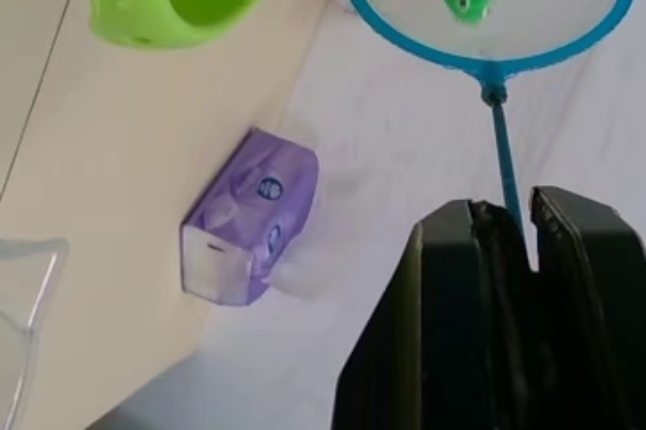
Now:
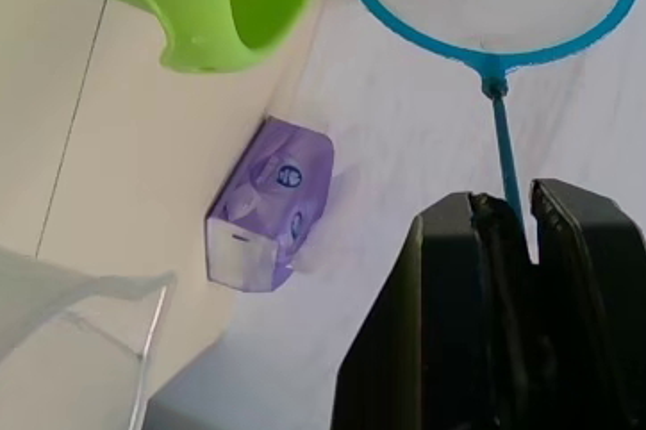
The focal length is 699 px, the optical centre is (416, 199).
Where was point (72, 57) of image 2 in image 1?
[33, 43]
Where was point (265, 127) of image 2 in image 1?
[250, 139]
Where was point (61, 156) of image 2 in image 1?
[18, 145]
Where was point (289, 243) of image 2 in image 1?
[266, 256]
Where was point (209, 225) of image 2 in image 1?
[184, 233]
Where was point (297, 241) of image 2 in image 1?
[273, 255]
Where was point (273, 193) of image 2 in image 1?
[253, 204]
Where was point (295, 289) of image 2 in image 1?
[272, 306]
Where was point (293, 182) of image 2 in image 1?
[274, 195]
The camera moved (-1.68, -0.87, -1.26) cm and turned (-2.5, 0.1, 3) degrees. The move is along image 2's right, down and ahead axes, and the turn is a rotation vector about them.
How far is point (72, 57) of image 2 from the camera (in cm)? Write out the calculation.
In image 1: (33, 43)
Lens distortion: small
With the camera's turn undone = (33, 43) rotated by (2.5, -0.1, -3) degrees = (19, 31)
Disparity in x = 19 - 72 = -53 px
Pixels from centre = 19 - 416 = -397 px
Depth = (focal length * move right - pixels from centre * move ahead) / disparity = (699 * (-1.68) - (-397) * (-1.26)) / (-53) = (-1174.32 - 500.22) / (-53) = -1674.54 / (-53) = 31.6 cm
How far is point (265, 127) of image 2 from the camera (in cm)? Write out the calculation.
In image 1: (250, 139)
Lens distortion: small
With the camera's turn undone = (250, 139) rotated by (2.5, -0.1, -3) degrees = (244, 117)
Disparity in x = 244 - 265 = -21 px
Pixels from centre = 244 - 416 = -172 px
Depth = (focal length * move right - pixels from centre * move ahead) / disparity = (699 * (-1.68) - (-172) * (-1.26)) / (-21) = (-1174.32 - 216.72) / (-21) = -1391.04 / (-21) = 66.2 cm
